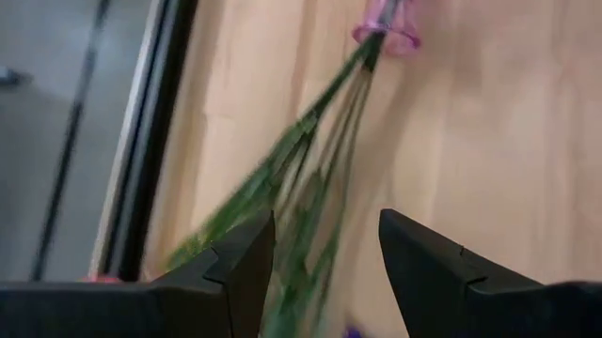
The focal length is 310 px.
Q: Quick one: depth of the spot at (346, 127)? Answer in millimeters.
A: 188 millimeters
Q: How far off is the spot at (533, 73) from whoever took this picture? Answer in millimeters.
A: 164 millimeters
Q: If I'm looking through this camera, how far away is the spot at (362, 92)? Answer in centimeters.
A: 18.8 centimeters
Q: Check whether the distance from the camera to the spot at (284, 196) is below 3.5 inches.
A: No
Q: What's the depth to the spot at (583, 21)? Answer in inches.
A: 6.3 inches
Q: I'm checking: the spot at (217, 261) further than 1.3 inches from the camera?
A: Yes
